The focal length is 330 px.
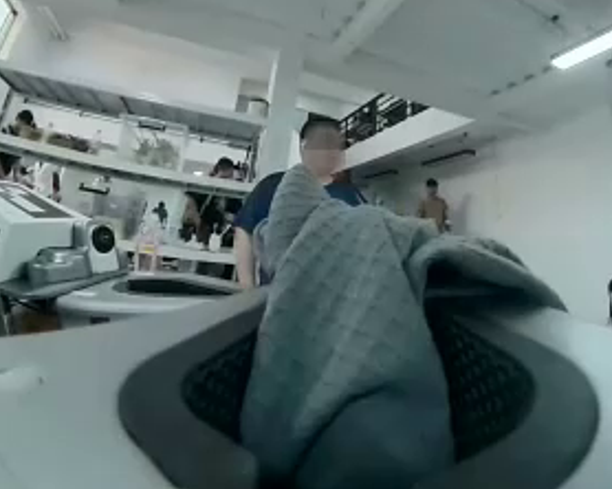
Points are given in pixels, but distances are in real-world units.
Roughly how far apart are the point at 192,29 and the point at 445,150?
176.60 inches

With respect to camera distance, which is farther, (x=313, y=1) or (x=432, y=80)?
(x=432, y=80)

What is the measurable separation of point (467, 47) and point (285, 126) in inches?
71.02

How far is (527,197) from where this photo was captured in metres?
4.130

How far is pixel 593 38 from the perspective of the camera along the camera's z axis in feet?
4.508

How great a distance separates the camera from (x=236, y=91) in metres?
7.862

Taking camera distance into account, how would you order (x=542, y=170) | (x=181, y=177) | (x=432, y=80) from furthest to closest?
1. (x=542, y=170)
2. (x=432, y=80)
3. (x=181, y=177)

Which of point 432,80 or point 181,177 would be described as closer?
point 181,177

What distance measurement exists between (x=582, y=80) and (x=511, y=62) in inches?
38.82

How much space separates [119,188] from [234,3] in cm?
168.7

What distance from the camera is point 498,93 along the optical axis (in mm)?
3151

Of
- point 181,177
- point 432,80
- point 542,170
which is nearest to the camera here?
point 181,177

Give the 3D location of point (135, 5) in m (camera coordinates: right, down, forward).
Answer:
(-1.487, -1.773, 2.149)

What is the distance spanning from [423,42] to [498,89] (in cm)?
132.6

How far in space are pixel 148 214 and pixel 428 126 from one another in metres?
4.020

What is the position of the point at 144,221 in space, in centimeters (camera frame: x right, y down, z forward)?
(-94.0, -9.4, 194.7)

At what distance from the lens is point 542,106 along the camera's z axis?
3322mm

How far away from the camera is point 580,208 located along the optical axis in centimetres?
337.9

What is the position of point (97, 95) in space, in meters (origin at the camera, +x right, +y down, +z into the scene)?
(-1.394, -0.850, 1.912)

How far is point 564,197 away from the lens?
3.570 metres

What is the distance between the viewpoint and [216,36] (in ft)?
7.802

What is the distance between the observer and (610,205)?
298.9 cm
